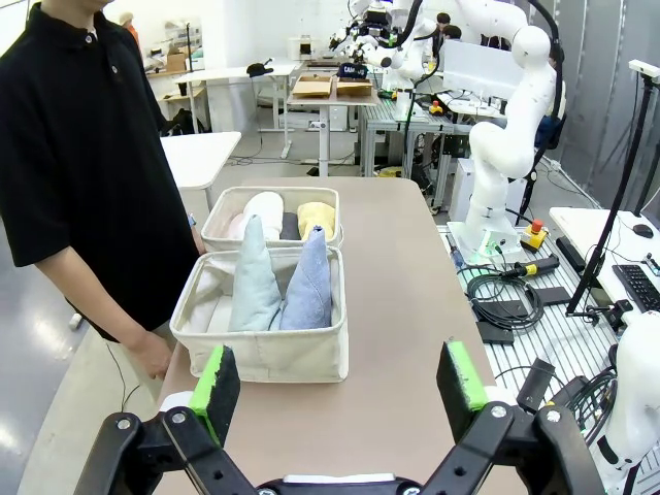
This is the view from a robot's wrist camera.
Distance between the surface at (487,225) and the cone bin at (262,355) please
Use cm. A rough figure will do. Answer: approx 81 centimeters
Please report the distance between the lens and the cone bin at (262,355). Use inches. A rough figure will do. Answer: Depth: 22 inches.
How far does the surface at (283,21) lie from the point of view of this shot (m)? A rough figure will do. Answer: Close to 3.77 meters.
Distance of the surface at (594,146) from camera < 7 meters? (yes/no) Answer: Yes.
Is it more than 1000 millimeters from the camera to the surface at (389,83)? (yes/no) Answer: Yes.
